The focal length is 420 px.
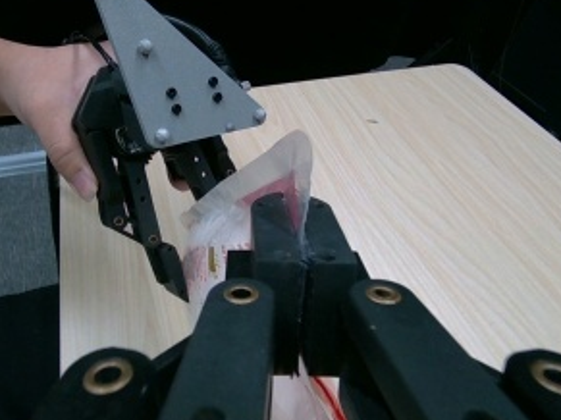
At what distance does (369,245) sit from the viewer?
40.7 cm

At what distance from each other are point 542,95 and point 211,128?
5.180 ft

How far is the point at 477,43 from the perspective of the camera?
4.632ft

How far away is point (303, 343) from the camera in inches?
3.37

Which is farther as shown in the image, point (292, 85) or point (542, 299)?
point (292, 85)

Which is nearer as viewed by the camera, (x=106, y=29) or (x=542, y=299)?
(x=106, y=29)

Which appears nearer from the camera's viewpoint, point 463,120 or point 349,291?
point 349,291

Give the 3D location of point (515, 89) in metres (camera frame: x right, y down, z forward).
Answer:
(0.793, -0.410, 1.465)

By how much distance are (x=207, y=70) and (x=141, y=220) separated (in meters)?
0.093

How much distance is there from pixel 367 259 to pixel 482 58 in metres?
1.342

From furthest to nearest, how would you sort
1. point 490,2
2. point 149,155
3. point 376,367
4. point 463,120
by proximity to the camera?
point 490,2 > point 463,120 > point 149,155 > point 376,367

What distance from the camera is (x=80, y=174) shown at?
0.223 metres

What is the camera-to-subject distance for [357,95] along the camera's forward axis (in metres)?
0.579

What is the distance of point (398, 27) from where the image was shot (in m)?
1.498

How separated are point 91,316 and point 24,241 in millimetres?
901

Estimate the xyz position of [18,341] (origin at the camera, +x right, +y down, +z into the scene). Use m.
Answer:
(-0.244, 0.123, 0.373)

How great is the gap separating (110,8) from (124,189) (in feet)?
0.335

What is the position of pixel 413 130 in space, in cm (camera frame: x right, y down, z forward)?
(16.6, -10.1, 53.8)

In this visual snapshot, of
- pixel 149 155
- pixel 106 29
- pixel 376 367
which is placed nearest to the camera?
pixel 376 367

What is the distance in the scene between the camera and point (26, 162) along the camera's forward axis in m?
1.220

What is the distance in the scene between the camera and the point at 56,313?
0.399 meters

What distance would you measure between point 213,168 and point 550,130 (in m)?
1.591

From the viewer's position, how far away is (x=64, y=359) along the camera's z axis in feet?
0.996
